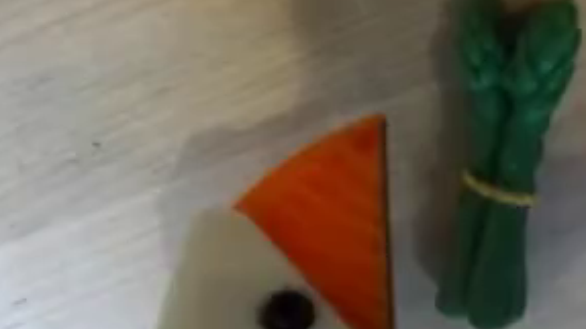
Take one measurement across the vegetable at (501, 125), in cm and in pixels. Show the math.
Real span: about 9.7 cm
Opposite edges: (470, 324), (521, 7)
Apparent span = sqrt((521 - 470)^2 + (324 - 7)^2) = 321 px
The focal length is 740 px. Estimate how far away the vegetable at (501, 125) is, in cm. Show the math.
Distance = focal length * real span / apparent span = 740 * 9.7 / 321 = 22.4 cm
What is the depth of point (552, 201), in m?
0.242
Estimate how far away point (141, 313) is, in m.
0.217
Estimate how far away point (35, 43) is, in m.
0.199
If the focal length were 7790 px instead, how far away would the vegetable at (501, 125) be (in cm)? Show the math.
Distance = focal length * real span / apparent span = 7790 * 9.7 / 321 = 235.4 cm
